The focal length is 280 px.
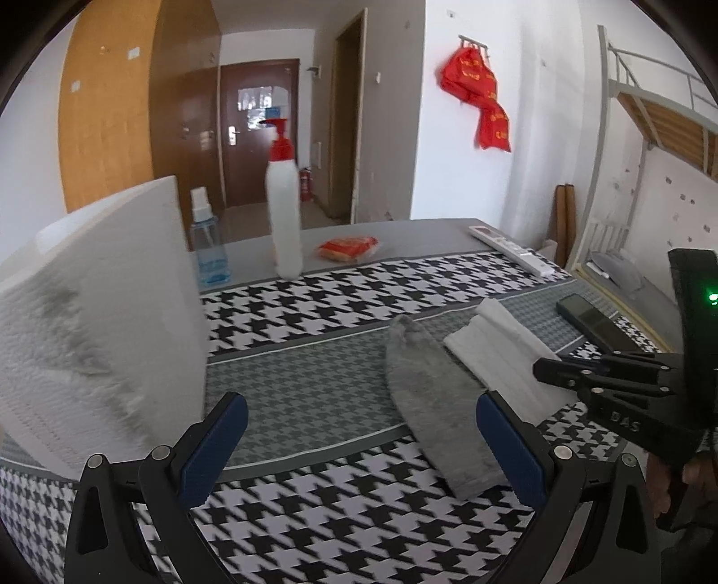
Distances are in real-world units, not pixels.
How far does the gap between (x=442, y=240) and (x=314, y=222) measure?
2472 millimetres

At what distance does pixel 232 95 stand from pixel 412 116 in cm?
284.4

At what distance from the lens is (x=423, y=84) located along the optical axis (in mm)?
968

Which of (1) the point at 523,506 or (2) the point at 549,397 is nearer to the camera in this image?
(1) the point at 523,506

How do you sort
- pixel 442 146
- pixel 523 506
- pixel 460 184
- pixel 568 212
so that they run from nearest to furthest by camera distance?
pixel 523 506 → pixel 442 146 → pixel 460 184 → pixel 568 212

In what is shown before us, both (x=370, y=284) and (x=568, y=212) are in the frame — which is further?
(x=568, y=212)

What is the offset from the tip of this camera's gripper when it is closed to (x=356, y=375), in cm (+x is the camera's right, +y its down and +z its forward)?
(-0.3, 1.8, 9.6)

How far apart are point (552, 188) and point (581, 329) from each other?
205.7 cm

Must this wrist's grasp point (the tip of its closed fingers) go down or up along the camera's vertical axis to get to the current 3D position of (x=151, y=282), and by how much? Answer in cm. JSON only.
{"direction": "up", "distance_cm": 5.2}

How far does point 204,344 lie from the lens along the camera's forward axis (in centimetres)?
23.0

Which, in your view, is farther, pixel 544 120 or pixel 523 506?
pixel 544 120

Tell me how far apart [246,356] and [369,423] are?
128 millimetres

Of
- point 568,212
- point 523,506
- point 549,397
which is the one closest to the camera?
point 523,506

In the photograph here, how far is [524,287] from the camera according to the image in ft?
1.180

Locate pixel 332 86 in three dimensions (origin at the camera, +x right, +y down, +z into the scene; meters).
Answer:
(-0.273, -2.141, 1.955)

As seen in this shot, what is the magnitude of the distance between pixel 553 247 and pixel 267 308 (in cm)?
224.8

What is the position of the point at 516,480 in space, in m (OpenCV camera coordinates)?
(0.052, 0.056, 0.069)

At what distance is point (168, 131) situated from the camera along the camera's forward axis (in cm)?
99.7

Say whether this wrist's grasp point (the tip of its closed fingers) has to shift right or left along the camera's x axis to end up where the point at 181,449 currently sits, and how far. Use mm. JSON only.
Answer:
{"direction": "left", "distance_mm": 55}

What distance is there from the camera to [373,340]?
0.262 metres

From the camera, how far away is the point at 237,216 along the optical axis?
2.910 metres

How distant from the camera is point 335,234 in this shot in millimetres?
471

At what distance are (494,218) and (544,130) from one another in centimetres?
81.5

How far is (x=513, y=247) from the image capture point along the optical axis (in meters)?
0.430

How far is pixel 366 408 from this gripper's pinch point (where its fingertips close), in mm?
80

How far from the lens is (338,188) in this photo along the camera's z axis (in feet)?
8.572

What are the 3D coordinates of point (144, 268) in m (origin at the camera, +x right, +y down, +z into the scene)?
(-0.122, -0.025, 0.120)
